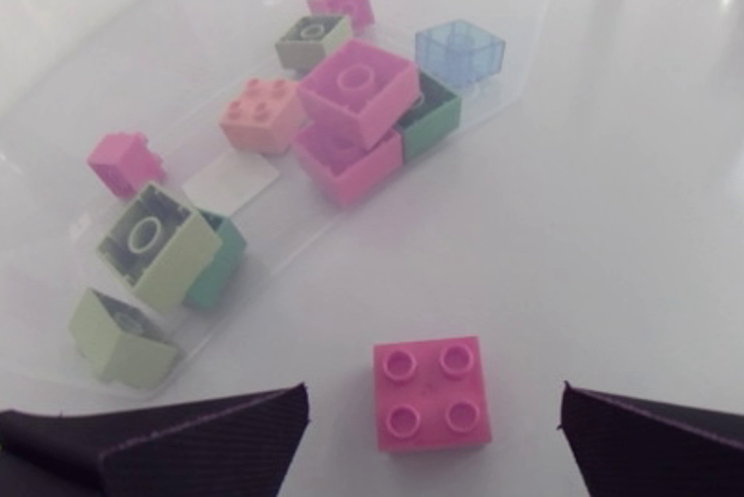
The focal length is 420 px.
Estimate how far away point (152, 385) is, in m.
0.133
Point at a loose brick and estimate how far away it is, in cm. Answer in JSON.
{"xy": [427, 394], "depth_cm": 11.4}
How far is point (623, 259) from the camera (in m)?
0.152
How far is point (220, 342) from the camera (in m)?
0.144
